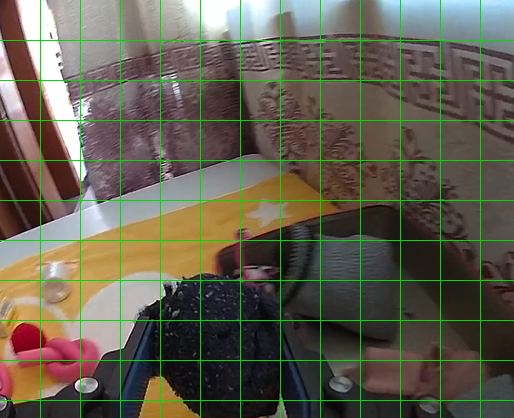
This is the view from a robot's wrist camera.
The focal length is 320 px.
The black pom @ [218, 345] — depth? Close to 8.9 cm.
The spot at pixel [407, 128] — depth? That's 21.8 cm.
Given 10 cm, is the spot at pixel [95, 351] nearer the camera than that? no
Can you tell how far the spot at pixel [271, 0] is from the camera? Its depth is about 36.3 cm.
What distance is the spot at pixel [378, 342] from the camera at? About 21.5 cm.
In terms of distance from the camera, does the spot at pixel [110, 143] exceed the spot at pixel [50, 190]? no
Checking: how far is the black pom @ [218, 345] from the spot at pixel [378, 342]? ~17.6 cm
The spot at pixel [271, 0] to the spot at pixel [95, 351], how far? Best guess: 46.4 cm.
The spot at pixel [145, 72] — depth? 62.3 cm.
